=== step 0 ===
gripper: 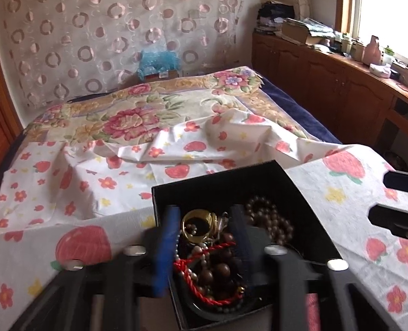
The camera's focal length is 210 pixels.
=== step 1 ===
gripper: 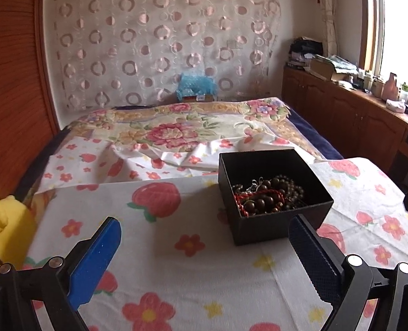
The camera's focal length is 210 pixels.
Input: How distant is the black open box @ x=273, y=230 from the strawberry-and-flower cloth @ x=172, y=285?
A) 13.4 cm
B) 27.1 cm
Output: A
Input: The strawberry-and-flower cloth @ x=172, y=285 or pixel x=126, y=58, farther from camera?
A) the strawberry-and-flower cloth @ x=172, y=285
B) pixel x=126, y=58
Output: B
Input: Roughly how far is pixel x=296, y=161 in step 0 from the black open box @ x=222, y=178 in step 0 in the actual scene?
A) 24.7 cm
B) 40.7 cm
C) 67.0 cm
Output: B
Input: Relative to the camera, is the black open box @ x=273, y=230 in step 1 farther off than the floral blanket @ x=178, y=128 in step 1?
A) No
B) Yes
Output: A
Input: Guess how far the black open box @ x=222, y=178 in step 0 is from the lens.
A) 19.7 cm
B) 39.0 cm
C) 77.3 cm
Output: A
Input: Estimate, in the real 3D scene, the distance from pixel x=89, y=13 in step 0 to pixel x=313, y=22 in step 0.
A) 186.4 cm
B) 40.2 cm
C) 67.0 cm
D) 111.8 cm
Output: A
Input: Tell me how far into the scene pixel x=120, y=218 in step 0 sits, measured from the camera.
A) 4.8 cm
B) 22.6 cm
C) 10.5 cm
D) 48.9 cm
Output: B
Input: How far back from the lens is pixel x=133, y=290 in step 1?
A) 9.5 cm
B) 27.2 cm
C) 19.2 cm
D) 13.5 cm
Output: C
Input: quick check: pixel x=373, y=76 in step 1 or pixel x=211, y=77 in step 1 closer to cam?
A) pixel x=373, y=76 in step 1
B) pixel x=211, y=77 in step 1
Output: A
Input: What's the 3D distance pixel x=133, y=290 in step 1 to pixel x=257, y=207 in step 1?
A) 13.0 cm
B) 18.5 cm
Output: B
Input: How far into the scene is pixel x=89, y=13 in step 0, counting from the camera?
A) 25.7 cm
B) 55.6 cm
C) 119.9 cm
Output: C
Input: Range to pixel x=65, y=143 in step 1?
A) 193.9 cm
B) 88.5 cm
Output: B
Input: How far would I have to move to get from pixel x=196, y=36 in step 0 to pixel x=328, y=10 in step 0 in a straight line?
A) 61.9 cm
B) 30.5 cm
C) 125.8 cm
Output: C
